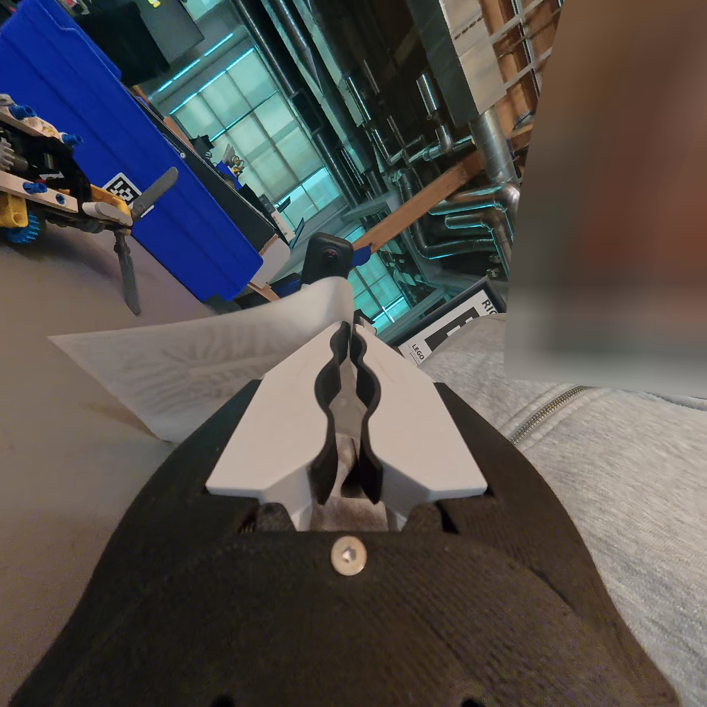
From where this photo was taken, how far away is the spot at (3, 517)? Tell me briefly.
From where the picture was taken, the spot at (3, 517) is about 9.8 cm away.

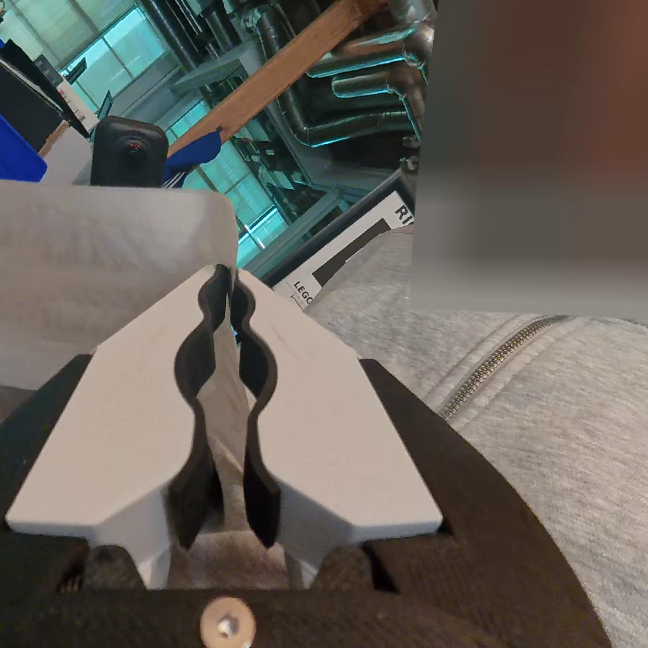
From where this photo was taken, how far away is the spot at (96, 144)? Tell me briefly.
From where the picture was taken, the spot at (96, 144) is about 25.2 cm away.

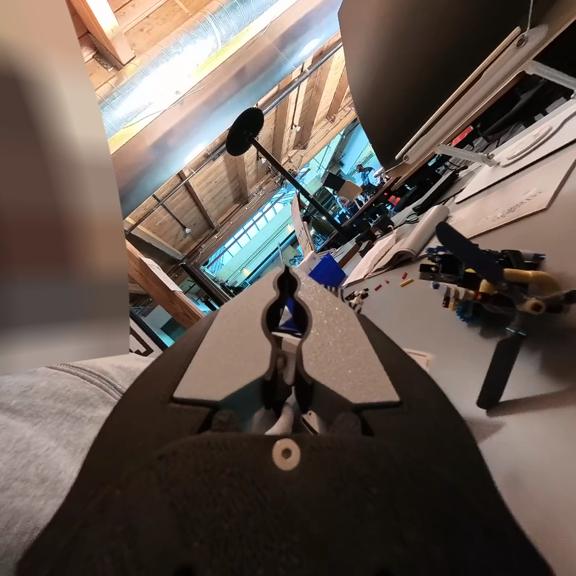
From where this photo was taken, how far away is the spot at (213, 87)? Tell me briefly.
From where the picture was taken, the spot at (213, 87) is about 242.9 cm away.

